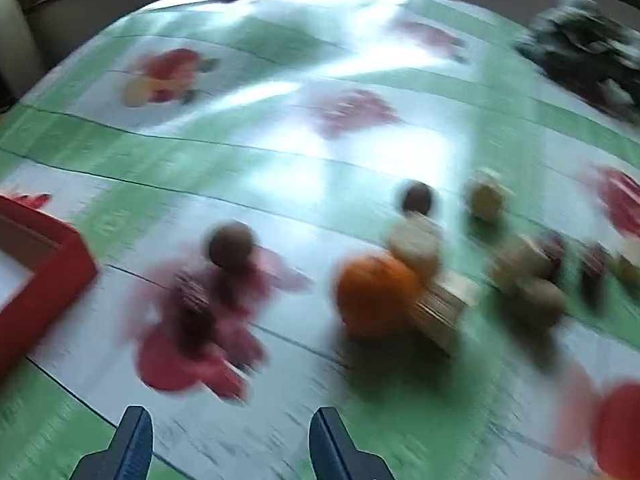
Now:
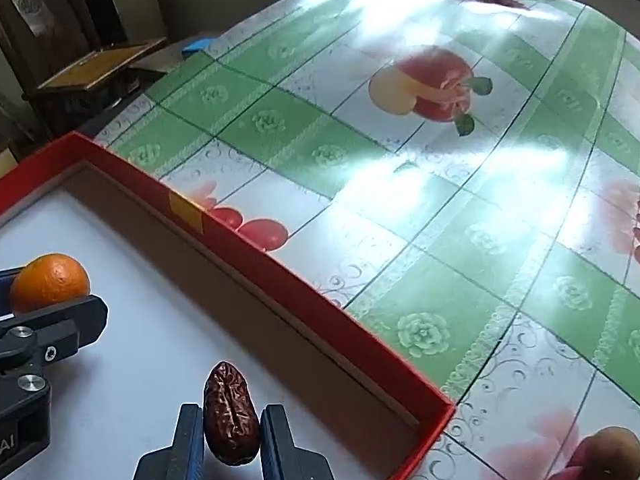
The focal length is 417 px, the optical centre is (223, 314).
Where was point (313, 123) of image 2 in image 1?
[81, 130]
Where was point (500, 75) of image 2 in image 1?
[228, 52]
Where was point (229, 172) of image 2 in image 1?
[29, 175]
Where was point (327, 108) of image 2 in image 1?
[91, 118]
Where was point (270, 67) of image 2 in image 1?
[61, 101]
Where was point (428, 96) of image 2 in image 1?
[161, 87]
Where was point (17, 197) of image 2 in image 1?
out of view
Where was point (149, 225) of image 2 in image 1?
out of view
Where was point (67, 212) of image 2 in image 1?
out of view
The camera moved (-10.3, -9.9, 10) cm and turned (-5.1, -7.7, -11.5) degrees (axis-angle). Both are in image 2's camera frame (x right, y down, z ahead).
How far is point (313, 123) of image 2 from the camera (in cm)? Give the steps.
Same point in image 1: (81, 130)
Lens distortion: too large to triangulate
Depth ~ 23.9 cm
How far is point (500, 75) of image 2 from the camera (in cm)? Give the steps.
Same point in image 1: (228, 52)
Lens distortion: too large to triangulate
Depth ~ 22.0 cm
